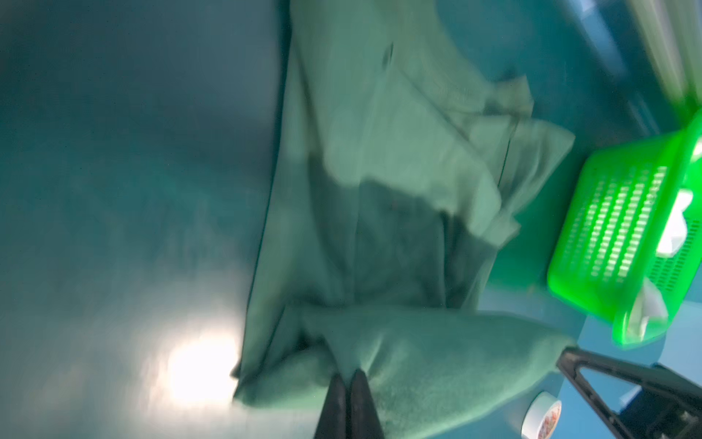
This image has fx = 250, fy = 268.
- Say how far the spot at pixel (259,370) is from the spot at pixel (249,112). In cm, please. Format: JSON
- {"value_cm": 15.6}
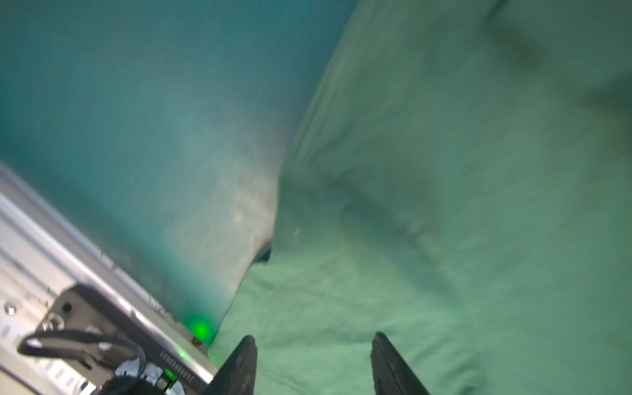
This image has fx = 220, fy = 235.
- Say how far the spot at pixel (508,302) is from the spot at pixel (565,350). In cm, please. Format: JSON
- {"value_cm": 5.2}
